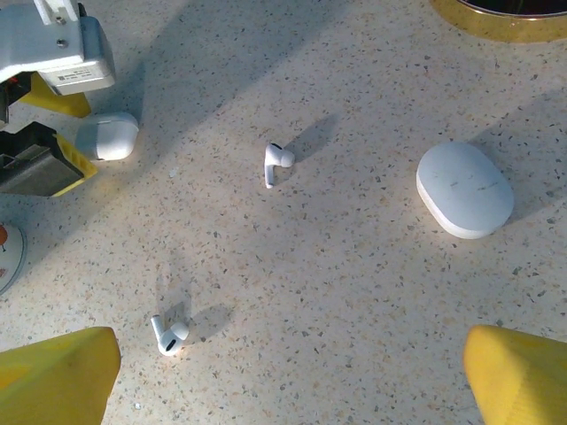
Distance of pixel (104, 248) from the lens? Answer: 28.5 cm
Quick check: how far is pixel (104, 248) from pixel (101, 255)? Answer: 0.6 cm
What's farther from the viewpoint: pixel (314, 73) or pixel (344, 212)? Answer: Pixel (314, 73)
